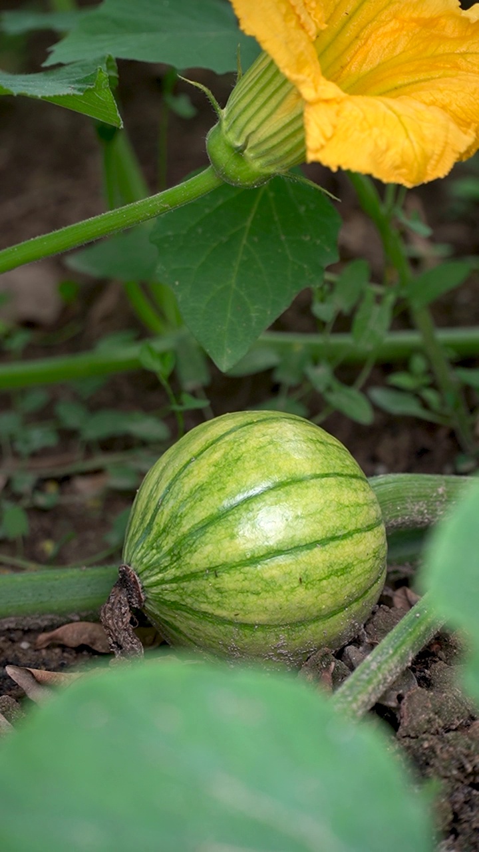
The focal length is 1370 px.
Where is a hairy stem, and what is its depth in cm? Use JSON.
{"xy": [388, 660], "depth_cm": 54.6}
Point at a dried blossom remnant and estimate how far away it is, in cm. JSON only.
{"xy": [123, 614], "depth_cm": 61.7}
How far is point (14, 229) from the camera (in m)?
1.125
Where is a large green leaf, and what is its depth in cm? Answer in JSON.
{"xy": [245, 259], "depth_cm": 72.6}
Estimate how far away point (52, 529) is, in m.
0.875
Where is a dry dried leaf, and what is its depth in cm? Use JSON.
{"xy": [39, 681], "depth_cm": 63.8}
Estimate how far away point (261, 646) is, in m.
0.603
